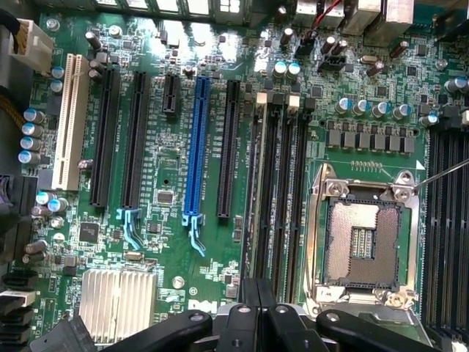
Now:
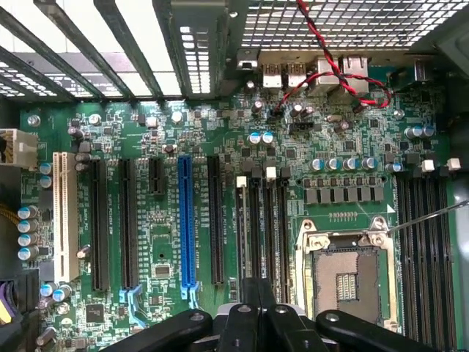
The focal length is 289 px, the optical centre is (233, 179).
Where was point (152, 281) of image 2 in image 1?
[152, 208]
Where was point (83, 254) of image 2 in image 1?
[84, 165]
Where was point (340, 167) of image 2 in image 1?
[369, 111]
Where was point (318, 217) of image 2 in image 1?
[339, 163]
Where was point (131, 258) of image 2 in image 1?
[134, 178]
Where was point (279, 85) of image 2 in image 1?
[313, 12]
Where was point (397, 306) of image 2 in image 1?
[416, 273]
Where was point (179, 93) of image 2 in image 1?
[206, 12]
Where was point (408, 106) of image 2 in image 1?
[452, 57]
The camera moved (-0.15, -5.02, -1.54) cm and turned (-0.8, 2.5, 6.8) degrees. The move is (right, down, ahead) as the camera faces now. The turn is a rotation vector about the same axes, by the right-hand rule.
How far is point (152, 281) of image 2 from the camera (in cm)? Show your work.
Match in image 1: (152, 208)
Lens distortion: small
With the camera's turn undone = (152, 208) rotated by (0.8, -2.5, -6.8) degrees = (142, 215)
Parallax in y = 215 - 281 = -66 px
Pixels from centre = 215 - 179 = 36 px
Depth = (focal length * move down - pixels from centre * move ahead) / parallax = (289 * (-5.02) - 36 * (-1.54)) / (-66) = (-1450.78 - (-55.44)) / (-66) = -1395.34 / (-66) = 21.1 cm
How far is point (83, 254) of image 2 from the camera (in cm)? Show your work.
Match in image 1: (84, 165)
Lens distortion: small
With the camera's turn undone = (84, 165) rotated by (0.8, -2.5, -6.8) degrees = (67, 180)
Parallax in y = 180 - 254 = -74 px
Pixels from centre = 180 - 179 = 1 px
Depth = (focal length * move down - pixels from centre * move ahead) / parallax = (289 * (-5.02) - 1 * (-1.54)) / (-74) = (-1450.78 - (-1.54)) / (-74) = -1449.24 / (-74) = 19.6 cm
